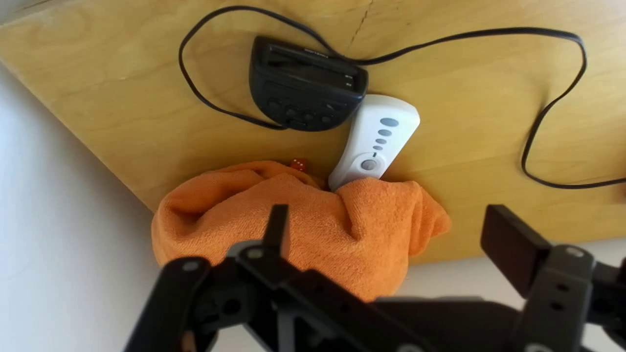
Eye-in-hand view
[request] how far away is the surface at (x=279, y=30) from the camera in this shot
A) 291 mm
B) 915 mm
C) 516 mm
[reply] A)
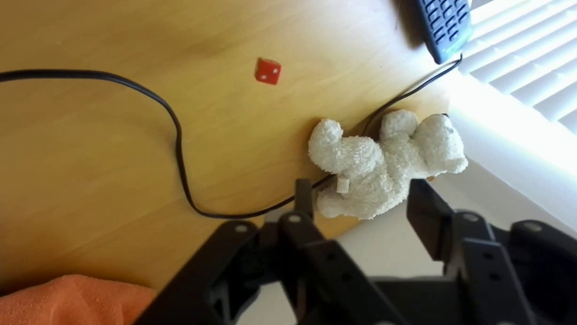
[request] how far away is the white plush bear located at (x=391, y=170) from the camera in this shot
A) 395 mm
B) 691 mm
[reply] A)
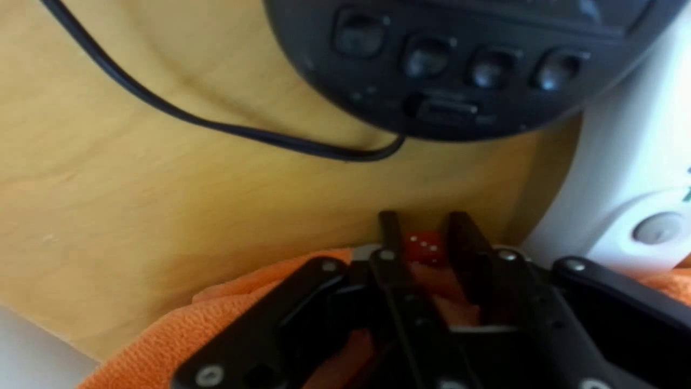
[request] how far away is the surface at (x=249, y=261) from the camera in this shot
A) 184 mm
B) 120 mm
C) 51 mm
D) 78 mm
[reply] A)
